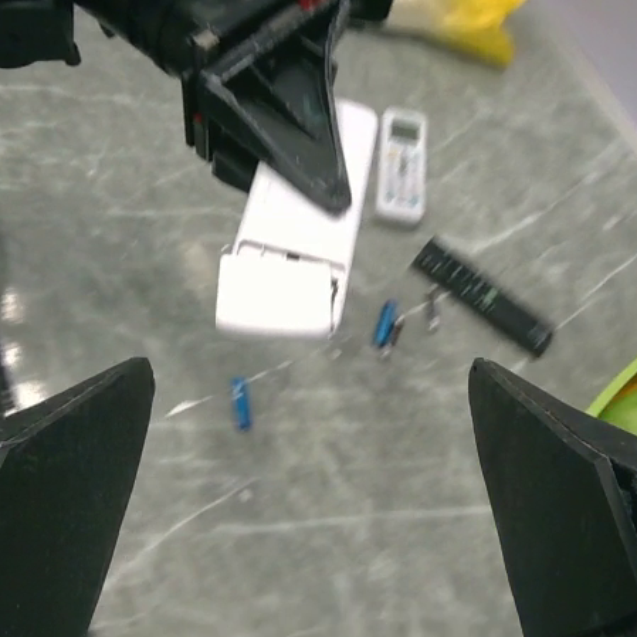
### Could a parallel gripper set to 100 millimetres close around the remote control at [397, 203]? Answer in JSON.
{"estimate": true}

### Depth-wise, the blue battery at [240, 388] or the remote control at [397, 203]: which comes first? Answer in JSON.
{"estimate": "blue battery"}

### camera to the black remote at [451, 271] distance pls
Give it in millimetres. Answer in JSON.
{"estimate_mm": 540}

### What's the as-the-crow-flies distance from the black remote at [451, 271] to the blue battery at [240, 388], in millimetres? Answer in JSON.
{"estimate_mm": 230}

